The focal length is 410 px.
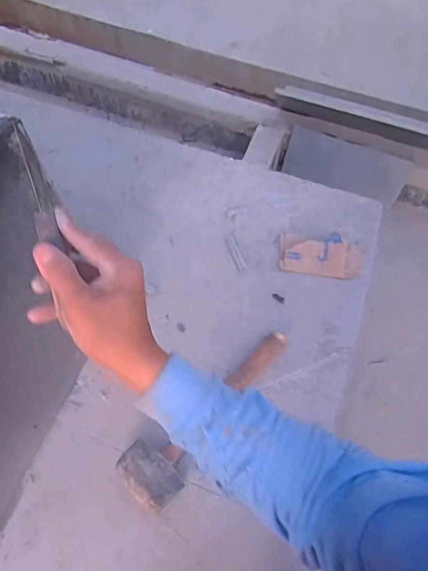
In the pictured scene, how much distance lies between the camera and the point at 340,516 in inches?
12.58

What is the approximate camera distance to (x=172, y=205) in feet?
2.825

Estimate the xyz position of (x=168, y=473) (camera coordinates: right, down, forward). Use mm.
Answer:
(-63, 265, 579)

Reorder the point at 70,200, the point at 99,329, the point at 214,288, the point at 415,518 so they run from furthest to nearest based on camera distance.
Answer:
the point at 70,200
the point at 214,288
the point at 99,329
the point at 415,518

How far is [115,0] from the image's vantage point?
6.918 ft

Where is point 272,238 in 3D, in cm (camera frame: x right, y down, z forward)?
(11.7, -9.6, 81.8)

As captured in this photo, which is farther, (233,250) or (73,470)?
(233,250)

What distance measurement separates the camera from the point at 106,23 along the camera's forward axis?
218.3 centimetres

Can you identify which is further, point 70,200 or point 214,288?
point 70,200

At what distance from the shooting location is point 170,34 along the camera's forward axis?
83.32 inches

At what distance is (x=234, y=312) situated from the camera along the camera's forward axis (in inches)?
29.49

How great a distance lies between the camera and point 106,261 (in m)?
0.342

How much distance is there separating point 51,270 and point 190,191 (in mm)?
585

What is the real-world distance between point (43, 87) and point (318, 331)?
1991 mm

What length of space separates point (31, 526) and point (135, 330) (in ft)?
1.504

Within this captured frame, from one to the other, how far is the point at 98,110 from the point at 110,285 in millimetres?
1938

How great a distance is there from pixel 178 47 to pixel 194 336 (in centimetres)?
194.8

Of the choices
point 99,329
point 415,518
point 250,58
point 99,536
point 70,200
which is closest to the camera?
point 415,518

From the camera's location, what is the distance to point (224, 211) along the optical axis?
850 mm

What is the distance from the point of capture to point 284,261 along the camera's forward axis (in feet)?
2.592

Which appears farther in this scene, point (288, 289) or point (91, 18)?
point (91, 18)

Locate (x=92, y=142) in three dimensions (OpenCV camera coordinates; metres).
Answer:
(-0.278, -0.329, 0.933)

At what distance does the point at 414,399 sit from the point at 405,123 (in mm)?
1010
